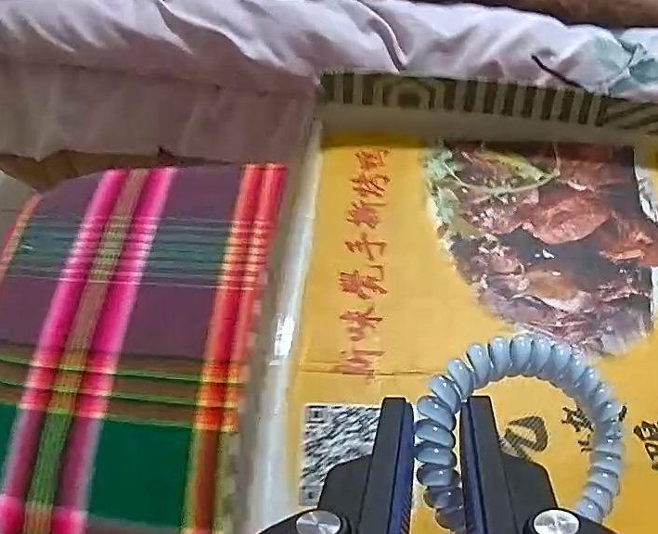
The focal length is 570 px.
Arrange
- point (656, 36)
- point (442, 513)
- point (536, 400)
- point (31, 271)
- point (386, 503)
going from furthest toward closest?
point (656, 36) > point (31, 271) > point (536, 400) > point (442, 513) > point (386, 503)

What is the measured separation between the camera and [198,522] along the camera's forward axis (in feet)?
0.57

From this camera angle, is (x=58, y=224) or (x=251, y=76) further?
(x=251, y=76)

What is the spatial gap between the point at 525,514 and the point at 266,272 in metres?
0.13

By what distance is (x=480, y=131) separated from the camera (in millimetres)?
283

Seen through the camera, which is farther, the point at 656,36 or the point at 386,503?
the point at 656,36

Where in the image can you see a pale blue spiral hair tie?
(543, 368)

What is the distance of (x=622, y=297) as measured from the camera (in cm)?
21.6

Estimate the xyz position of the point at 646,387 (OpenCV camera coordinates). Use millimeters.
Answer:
(119, 47, 189)

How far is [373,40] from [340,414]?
0.39 meters

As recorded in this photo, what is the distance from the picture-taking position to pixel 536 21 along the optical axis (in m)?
0.48

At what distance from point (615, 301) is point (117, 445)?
0.20 meters

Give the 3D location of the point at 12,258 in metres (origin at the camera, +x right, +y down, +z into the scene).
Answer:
(-0.156, -0.004, 0.249)

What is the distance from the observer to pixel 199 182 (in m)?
0.28

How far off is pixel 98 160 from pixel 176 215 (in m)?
0.36

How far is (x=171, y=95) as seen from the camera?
524 millimetres

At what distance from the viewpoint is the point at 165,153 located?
0.57 m

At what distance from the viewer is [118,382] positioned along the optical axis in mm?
207
